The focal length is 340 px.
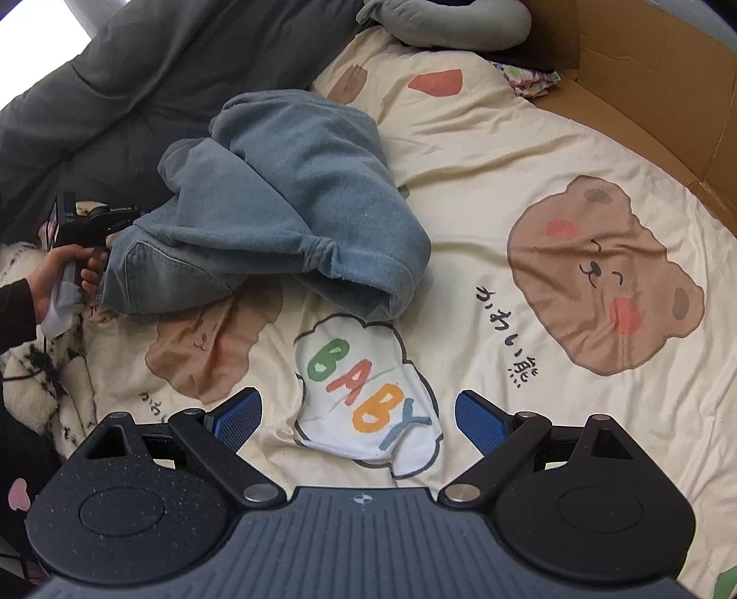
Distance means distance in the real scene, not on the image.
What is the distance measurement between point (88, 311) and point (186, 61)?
0.468 m

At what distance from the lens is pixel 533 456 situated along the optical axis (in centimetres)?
6.9

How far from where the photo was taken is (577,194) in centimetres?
30.3

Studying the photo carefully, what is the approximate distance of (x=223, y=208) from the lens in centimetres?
32.0

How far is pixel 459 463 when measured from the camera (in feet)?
0.789

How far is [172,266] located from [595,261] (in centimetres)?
43.8

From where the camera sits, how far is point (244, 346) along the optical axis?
0.349 meters

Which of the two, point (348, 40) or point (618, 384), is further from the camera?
point (348, 40)

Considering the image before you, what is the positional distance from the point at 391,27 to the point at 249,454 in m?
0.623

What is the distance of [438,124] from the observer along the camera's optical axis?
395mm

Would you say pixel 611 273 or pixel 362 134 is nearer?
pixel 611 273

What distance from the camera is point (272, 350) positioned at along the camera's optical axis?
337 millimetres

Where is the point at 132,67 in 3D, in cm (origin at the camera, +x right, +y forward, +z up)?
(-40.9, 36.8, 42.9)

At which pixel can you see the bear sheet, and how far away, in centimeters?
(506, 221), 32.0 centimeters

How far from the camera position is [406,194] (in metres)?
0.379

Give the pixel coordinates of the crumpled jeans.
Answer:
(285,203)

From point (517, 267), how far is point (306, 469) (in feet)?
0.876

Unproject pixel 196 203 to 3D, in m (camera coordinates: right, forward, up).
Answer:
(-0.184, 0.328, 0.118)

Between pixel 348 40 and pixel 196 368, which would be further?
pixel 348 40
